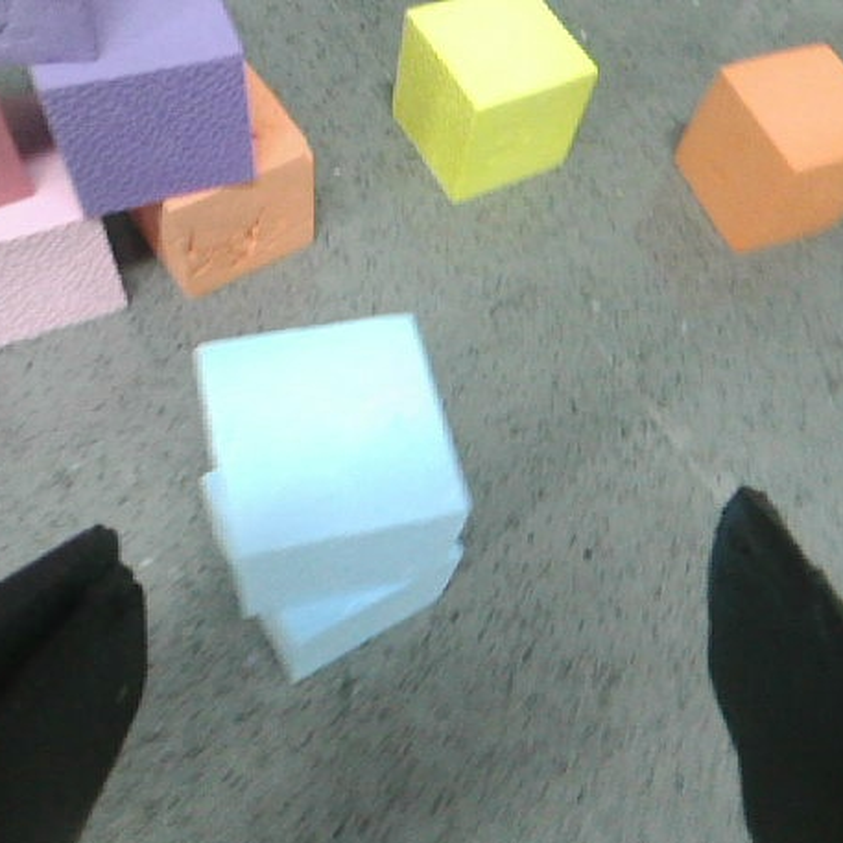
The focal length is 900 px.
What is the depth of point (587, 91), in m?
0.394
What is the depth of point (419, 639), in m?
0.324
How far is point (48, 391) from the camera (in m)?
0.344
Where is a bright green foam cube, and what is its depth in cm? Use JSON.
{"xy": [495, 82], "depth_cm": 37.1}
